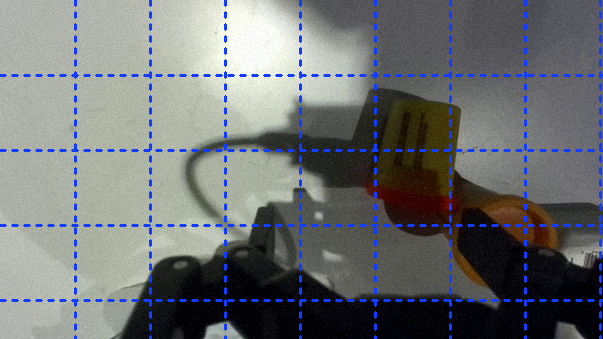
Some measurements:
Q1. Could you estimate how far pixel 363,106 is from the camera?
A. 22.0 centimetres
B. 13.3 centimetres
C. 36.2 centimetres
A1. A

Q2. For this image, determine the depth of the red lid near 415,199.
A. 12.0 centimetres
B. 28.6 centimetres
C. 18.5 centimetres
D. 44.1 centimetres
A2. C

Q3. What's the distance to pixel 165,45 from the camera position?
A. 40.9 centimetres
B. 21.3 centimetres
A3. B

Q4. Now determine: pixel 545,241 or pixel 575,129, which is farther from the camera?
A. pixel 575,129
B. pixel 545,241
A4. A

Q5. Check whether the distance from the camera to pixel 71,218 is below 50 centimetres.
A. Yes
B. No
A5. A

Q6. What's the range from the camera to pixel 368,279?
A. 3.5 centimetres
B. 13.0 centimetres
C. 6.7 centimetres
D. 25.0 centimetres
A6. D

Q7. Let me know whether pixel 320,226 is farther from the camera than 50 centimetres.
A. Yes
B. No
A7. B

